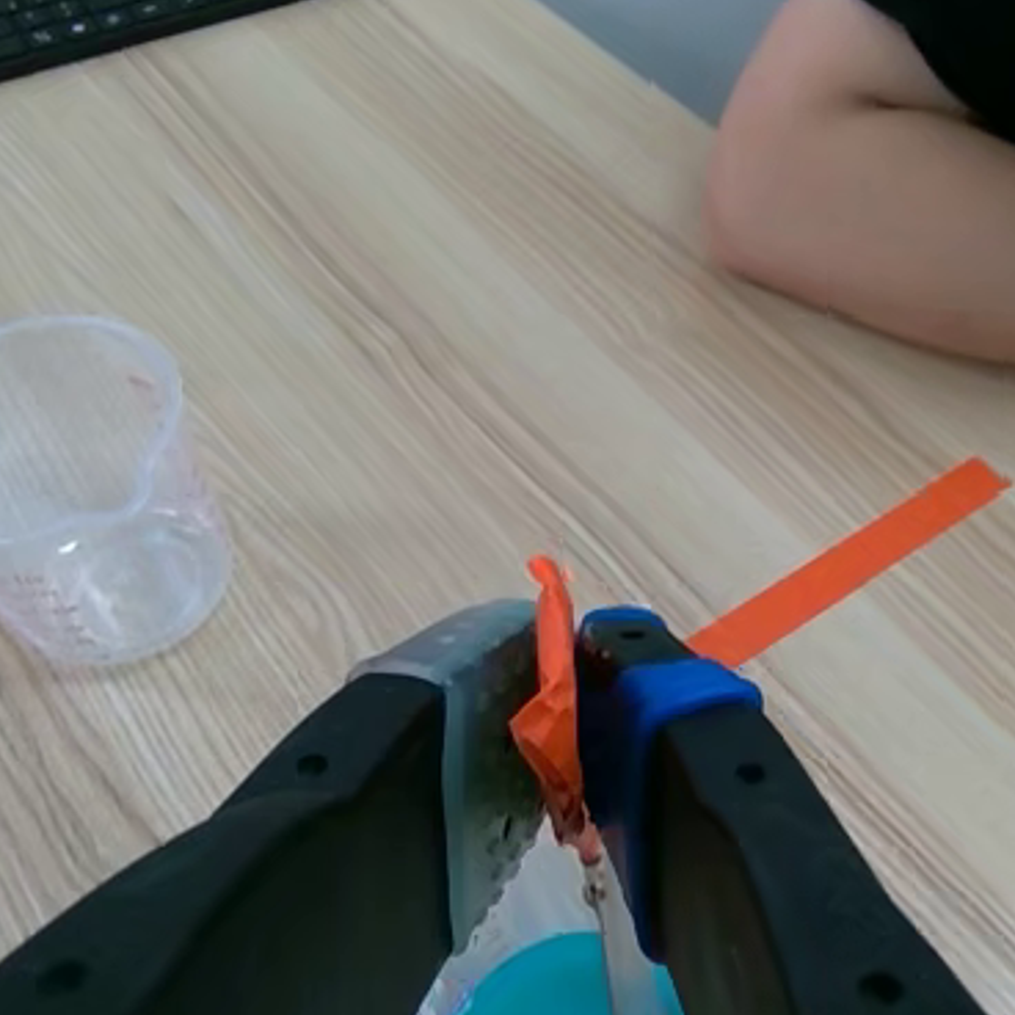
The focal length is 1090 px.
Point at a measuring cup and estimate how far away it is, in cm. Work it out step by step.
Location: (28, 453)
Edges: (38, 648), (49, 317)
Size in pixels = √((49 - 38)² + (648 - 317)²) = 331 px
True size ≈ 10.6 cm
Distance from the camera = focal length × true size / size in pixels = 1090 × 10.6 / 331 = 34.9 cm
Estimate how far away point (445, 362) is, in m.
0.463
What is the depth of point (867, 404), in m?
0.458
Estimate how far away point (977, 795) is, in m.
0.357
